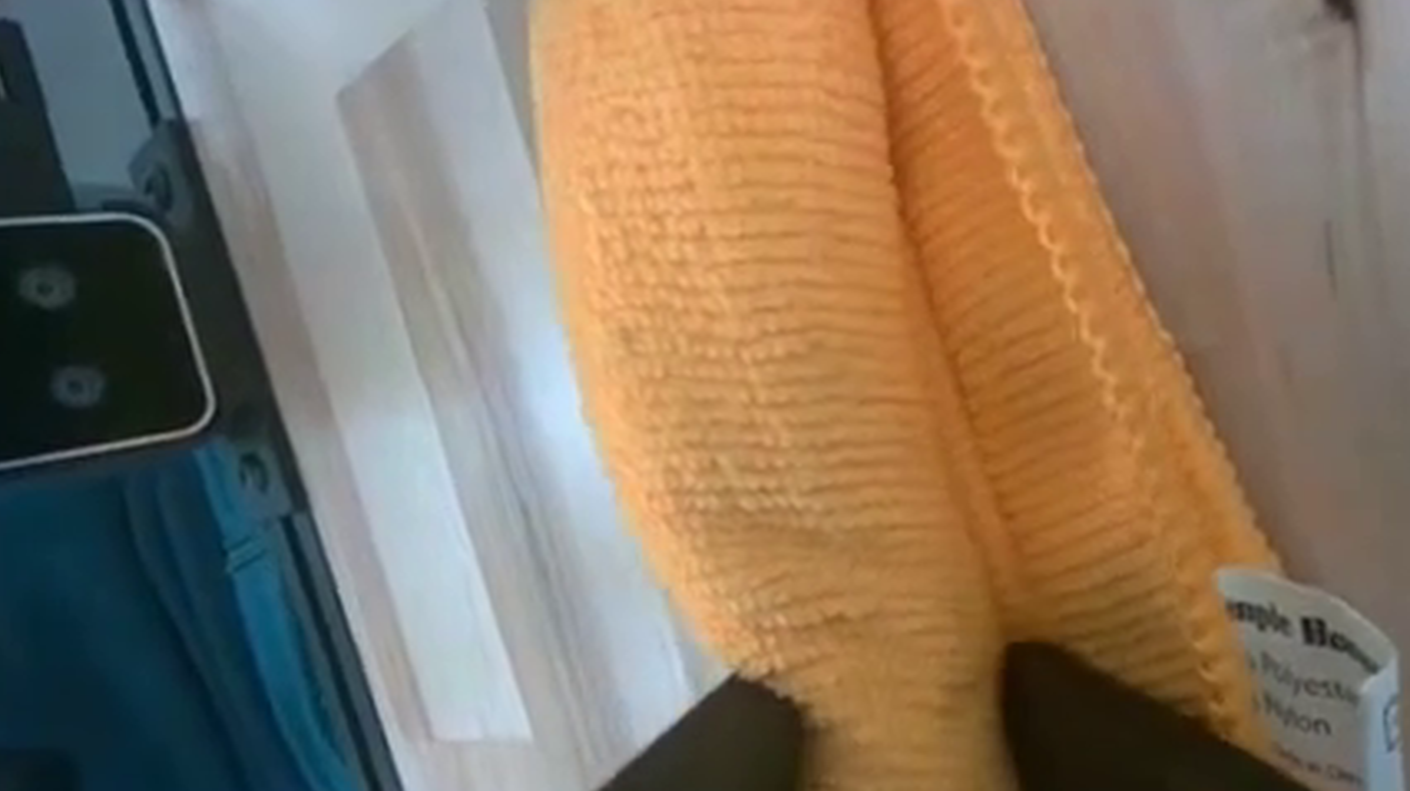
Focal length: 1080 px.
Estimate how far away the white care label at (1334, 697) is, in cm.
7.4
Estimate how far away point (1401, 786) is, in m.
0.083
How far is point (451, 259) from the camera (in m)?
0.140
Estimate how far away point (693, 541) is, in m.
0.091
